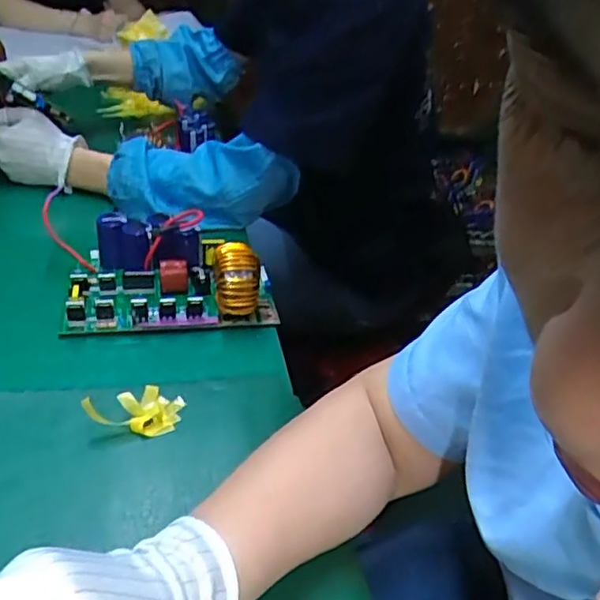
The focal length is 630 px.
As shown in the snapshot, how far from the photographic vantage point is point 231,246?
572 mm

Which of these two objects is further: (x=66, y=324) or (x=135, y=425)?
(x=66, y=324)

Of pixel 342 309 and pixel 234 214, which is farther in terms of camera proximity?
pixel 342 309

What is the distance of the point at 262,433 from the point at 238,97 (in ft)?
2.546

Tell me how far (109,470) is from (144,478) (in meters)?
0.027

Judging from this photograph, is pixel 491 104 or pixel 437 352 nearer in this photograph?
pixel 437 352

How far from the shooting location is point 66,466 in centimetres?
43.4

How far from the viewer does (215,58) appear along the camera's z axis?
1.010 metres

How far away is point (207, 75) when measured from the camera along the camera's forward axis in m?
1.018

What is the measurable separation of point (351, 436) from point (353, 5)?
50.0cm

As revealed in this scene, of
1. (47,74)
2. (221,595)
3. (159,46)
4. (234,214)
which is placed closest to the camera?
(221,595)

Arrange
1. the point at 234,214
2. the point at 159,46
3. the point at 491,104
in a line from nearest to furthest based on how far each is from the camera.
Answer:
the point at 234,214 → the point at 159,46 → the point at 491,104

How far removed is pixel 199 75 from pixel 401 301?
488mm

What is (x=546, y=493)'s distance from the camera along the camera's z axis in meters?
0.307

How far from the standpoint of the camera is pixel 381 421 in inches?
16.64

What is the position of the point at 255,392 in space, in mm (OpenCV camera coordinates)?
(-37, 76, 516)

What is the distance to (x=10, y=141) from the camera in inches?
29.50

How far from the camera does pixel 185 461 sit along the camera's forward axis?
0.446m

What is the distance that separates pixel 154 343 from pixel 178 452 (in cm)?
13.5

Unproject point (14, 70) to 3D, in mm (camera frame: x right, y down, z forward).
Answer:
(-386, -310, 853)

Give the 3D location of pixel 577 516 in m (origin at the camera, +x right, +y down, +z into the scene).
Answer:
(0.115, 0.090, 0.261)

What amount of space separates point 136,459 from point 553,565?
0.280 metres

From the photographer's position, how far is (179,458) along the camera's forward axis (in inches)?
17.63
